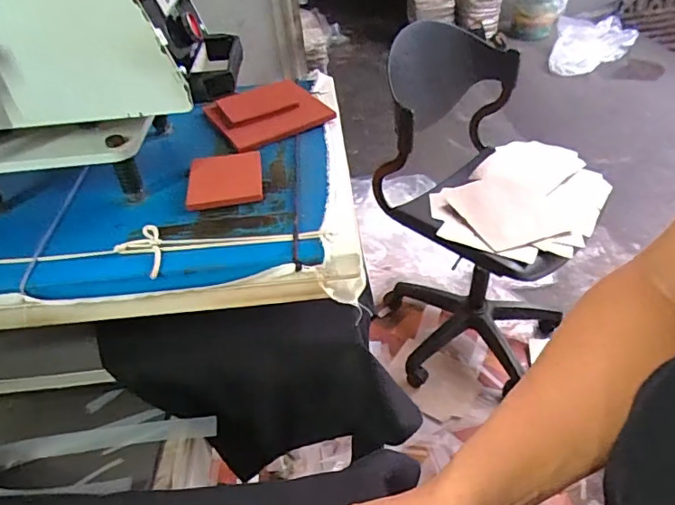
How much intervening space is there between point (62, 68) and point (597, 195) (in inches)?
47.36

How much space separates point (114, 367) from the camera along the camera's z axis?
55.3 centimetres

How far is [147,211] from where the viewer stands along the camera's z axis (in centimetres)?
52.1

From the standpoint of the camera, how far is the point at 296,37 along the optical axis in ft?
5.362

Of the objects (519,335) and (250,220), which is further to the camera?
(519,335)

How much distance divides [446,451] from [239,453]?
2.731ft

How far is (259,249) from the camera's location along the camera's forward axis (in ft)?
1.534

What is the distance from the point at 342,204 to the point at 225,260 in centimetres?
13.0

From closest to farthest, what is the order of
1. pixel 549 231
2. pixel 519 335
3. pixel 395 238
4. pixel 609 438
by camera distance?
pixel 609 438
pixel 549 231
pixel 519 335
pixel 395 238

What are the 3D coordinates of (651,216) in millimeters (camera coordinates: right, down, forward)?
(1249, -142, 2053)

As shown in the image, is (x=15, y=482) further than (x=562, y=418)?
Yes

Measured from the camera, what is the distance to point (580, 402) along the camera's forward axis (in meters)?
0.326

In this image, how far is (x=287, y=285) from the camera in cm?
47.2

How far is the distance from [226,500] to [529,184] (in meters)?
1.097

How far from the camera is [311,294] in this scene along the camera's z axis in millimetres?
483

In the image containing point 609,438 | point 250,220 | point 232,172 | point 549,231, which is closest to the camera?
point 609,438

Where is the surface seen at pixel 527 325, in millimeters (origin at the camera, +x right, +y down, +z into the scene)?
(585, 227, 1587)

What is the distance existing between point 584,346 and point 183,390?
1.373ft

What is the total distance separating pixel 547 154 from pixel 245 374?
111.7cm

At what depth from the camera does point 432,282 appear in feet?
5.476

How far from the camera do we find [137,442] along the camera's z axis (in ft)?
1.831

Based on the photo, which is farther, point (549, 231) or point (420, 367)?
point (420, 367)

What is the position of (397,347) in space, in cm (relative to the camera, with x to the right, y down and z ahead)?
(18.4, 29.1, 157.7)
